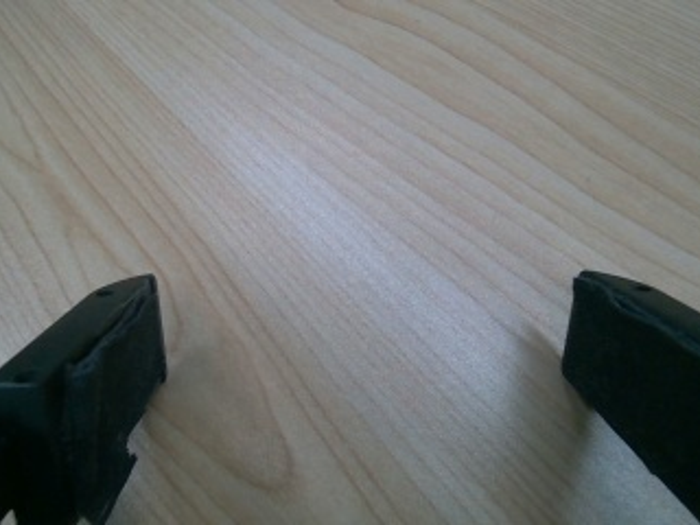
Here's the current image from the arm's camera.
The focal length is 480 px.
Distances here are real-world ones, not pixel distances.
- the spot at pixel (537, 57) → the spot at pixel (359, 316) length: 10.3 cm
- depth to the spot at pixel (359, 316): 10.6 cm
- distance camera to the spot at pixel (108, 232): 11.2 cm
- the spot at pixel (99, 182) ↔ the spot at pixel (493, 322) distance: 10.3 cm
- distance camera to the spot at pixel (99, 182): 11.9 cm
